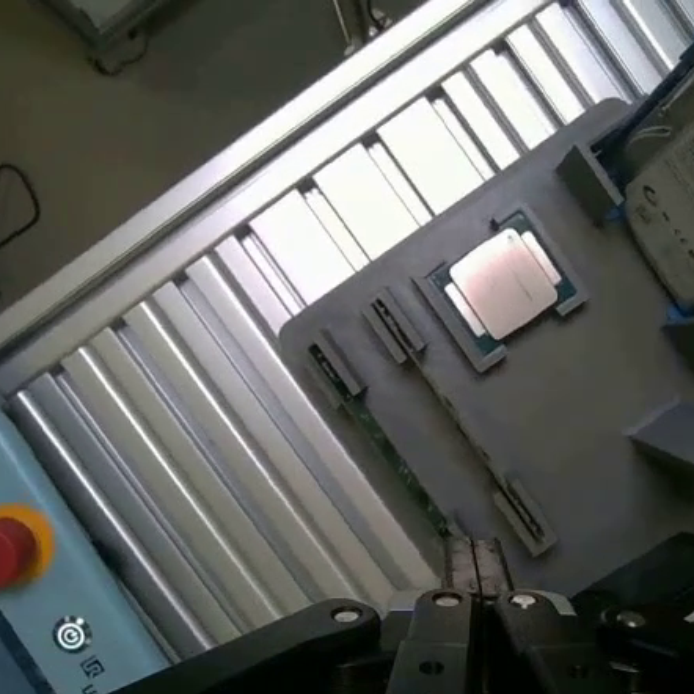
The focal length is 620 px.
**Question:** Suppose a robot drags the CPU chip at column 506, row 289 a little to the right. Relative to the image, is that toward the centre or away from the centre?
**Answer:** Away from the centre.

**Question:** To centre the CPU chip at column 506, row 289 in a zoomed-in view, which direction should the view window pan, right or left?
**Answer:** Right.

